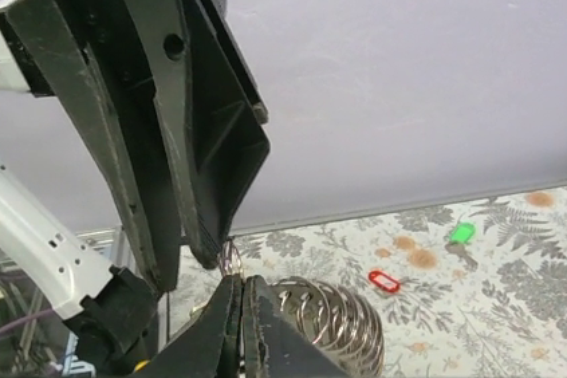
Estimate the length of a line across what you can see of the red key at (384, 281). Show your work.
Real size ≈ 4.7 cm
Endpoints: (369, 272), (399, 290)
Apparent size = √((399 − 369)² + (290 − 272)²) = 35 px
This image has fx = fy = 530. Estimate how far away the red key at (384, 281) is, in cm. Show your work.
Distance from the camera = focal length × real size ÷ apparent size = 530 × 4.7 ÷ 35 = 71.2 cm
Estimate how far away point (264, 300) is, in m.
0.120
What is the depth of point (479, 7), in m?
0.714
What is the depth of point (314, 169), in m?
0.847
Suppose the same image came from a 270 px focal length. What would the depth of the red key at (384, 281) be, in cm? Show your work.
Distance from the camera = focal length × real size ÷ apparent size = 270 × 4.7 ÷ 35 = 36.3 cm
